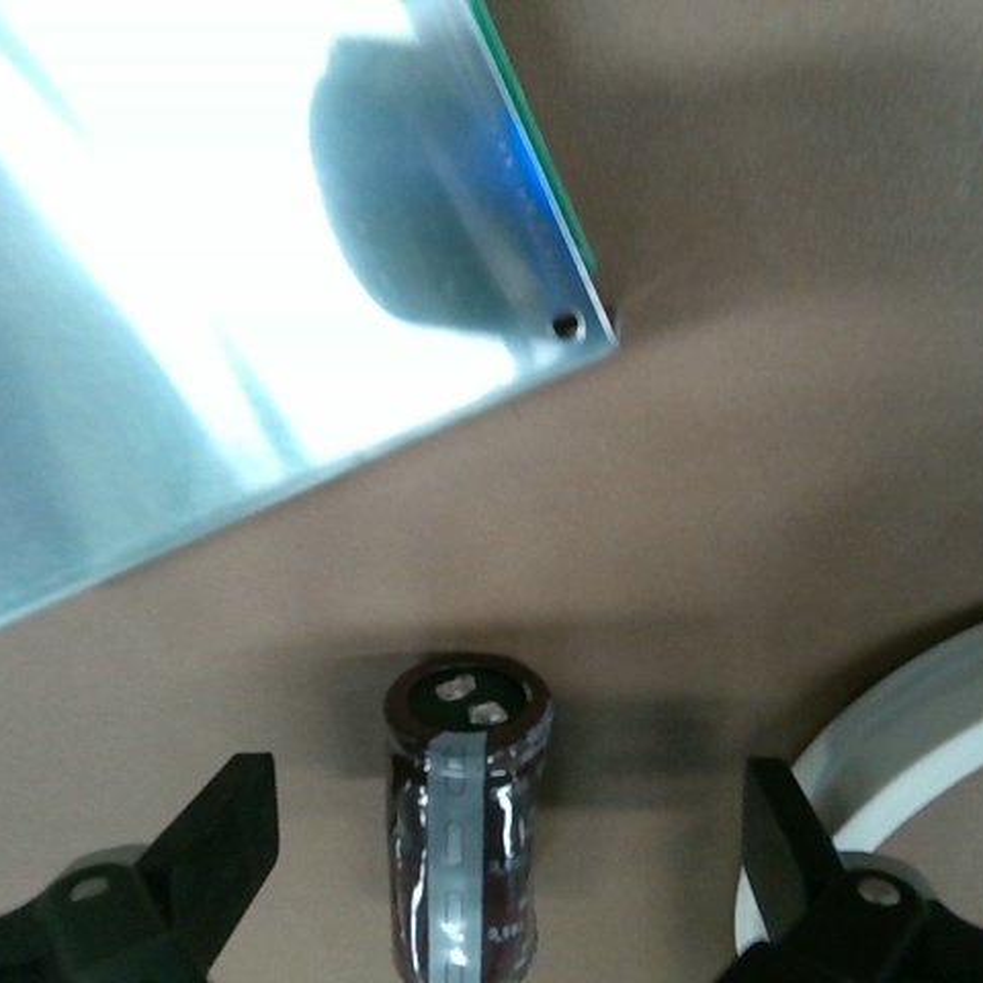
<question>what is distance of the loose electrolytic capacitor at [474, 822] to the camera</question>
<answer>About 13.5 cm.</answer>
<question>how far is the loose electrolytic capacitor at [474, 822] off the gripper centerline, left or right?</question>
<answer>Left by 0.4 cm.</answer>
